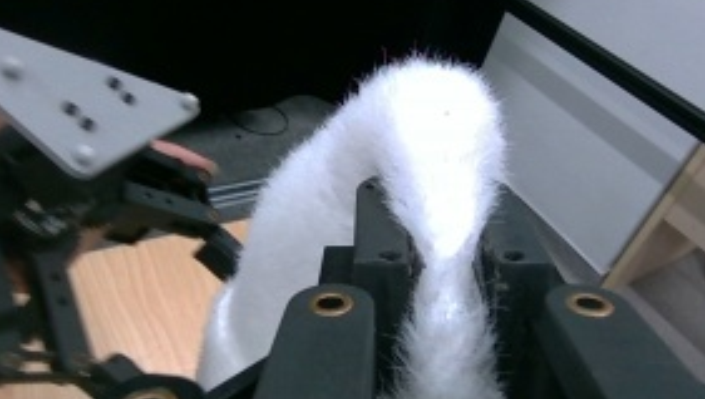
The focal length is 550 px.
nearer the camera? the surface at (630, 342) or the surface at (515, 151)
the surface at (630, 342)
nearer the camera? the surface at (13, 179) or the surface at (613, 274)
the surface at (13, 179)
nearer the camera? the surface at (89, 124) or the surface at (620, 38)
the surface at (89, 124)
What's the camera depth reading for the surface at (387, 365)? Answer in inches.
about 3.3 inches
Kindly provide the distance between the surface at (387, 365) and the surface at (13, 179). Answer in inches.
about 7.2 inches
